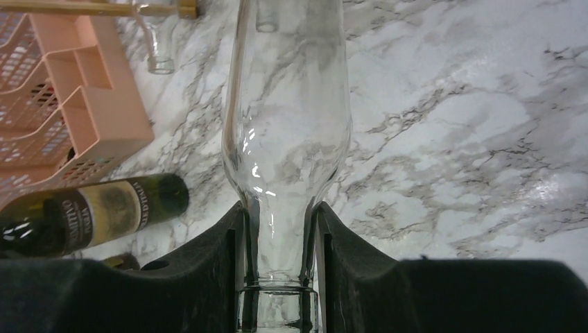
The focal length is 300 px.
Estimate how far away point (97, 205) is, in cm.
34.0
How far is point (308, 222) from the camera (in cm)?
13.3
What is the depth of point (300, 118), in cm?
13.7
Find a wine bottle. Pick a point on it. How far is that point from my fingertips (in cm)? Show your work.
Where the fingertips would meet: at (285, 206), depth ≈ 14.9 cm
Wine bottle: at (59, 221), depth ≈ 30.8 cm
Ahead = object depth - fingertip depth = 30.8 - 14.9 = 15.9 cm
Right of the fingertips ≈ -23.9 cm
Down from the fingertips ≈ 3.6 cm
Straight-line distance = √(ahead² + right² + down²) = √(15.9² + (-23.9)² + 3.6²) = 28.9 cm
